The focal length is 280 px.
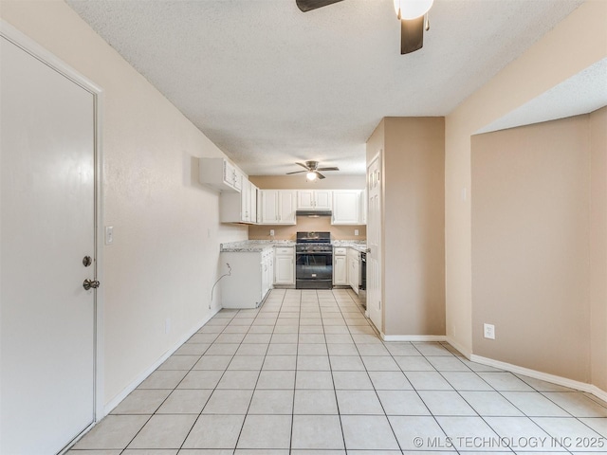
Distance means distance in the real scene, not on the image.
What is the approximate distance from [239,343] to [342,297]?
2523mm

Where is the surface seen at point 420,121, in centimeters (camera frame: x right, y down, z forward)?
(130, -117, 309)

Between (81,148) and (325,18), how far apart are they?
1.63 m

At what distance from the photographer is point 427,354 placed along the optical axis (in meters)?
2.74

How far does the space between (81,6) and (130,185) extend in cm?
107

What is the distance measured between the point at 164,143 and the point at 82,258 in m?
1.38

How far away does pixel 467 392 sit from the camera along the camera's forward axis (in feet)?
6.82

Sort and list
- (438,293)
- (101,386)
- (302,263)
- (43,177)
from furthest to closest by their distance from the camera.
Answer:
(302,263)
(438,293)
(101,386)
(43,177)

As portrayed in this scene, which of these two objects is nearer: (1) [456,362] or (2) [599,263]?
(2) [599,263]

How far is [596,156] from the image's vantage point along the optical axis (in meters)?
2.10

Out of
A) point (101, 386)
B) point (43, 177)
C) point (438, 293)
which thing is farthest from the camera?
point (438, 293)

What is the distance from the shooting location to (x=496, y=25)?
1692mm

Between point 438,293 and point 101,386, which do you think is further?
point 438,293

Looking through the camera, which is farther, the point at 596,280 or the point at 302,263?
the point at 302,263

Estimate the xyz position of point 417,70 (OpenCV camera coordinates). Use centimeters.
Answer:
(90, -123, 218)

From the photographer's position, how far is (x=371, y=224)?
3768 millimetres

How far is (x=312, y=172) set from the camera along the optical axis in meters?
5.04

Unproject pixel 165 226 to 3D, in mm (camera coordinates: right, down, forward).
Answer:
(-1291, -13, 2604)

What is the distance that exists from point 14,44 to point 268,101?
5.85ft

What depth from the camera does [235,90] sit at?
8.18ft

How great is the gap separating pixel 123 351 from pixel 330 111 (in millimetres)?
2798

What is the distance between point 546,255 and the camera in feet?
7.52

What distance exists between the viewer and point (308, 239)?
630cm
